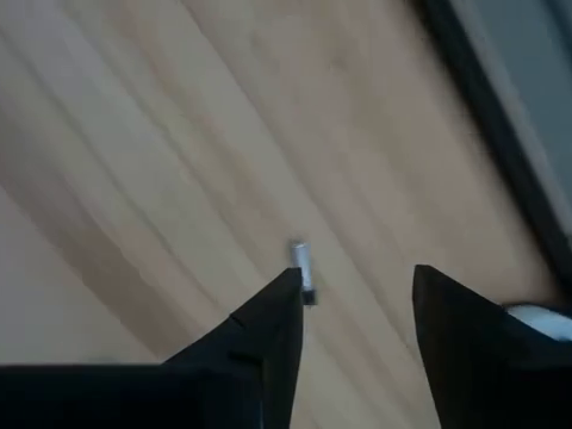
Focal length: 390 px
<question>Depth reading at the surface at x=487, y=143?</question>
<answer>About 28.9cm.</answer>
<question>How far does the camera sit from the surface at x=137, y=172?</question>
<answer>About 24.3cm.</answer>
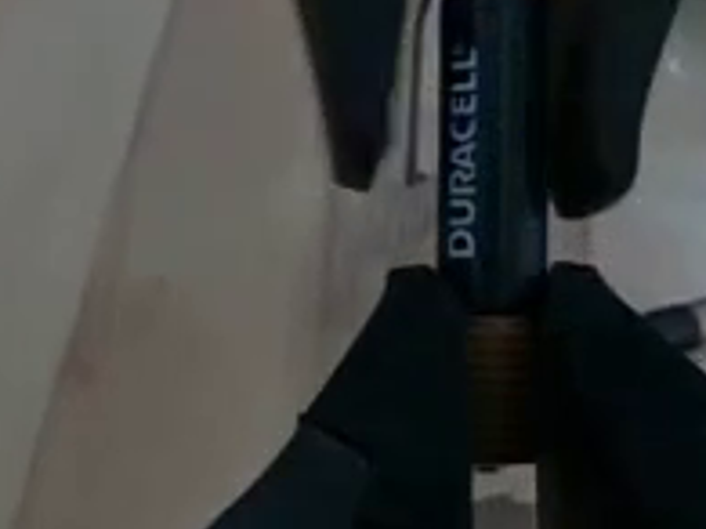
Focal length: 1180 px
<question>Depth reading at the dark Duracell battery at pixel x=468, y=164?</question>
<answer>About 10.4cm.</answer>
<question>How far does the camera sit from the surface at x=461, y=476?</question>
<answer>About 7.0cm.</answer>
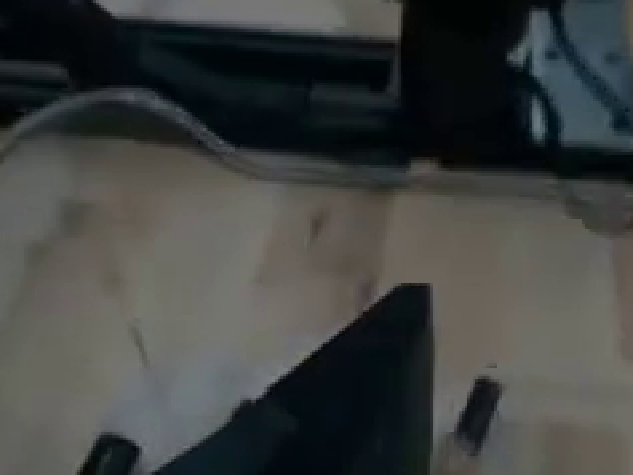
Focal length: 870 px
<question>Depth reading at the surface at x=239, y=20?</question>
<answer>About 49.1cm.</answer>
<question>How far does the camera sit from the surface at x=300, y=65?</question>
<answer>About 43.2cm.</answer>
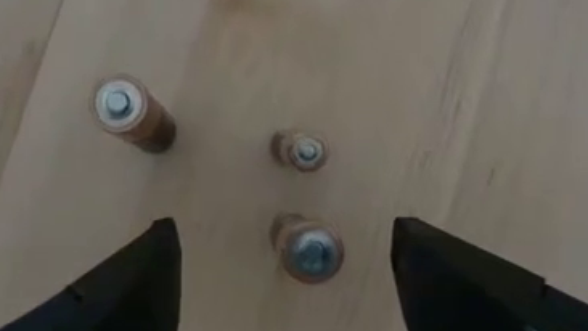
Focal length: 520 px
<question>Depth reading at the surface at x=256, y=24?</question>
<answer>About 16.8cm.</answer>
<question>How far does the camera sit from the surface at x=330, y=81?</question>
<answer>About 16.8cm.</answer>
